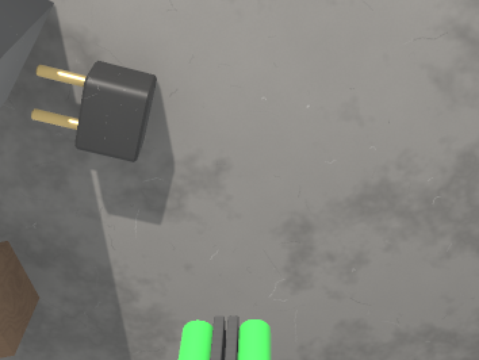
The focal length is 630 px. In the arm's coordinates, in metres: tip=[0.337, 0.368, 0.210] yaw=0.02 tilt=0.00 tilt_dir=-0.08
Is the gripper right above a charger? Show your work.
Charger: pixel (106, 108)
Where the gripper would land: (245, 86)
Gap right in the picture ~ -0.051 m
Gap up in the picture ~ 0.001 m
Picture right, in the arm's axes = (cos(yaw), sin(yaw)) = (cos(0.02), sin(0.02)) = (1.000, 0.020)
Picture up, in the arm's axes = (-sin(yaw), cos(yaw)) = (-0.020, 1.000)
Move = gap right * picture right + gap up * picture up = -0.051 * (1.000, 0.020) + 0.001 * (-0.020, 1.000) = (-0.051, 0.000) m
New position = tip + move = (0.337, 0.368) + (-0.051, 0.000) = (0.286, 0.368) m
Distance to move = sqrt((-0.051)**2 + 0.000**2) = 0.051 m
Lined up (within 0.02 m)? 0.051 >= 0.02, so no
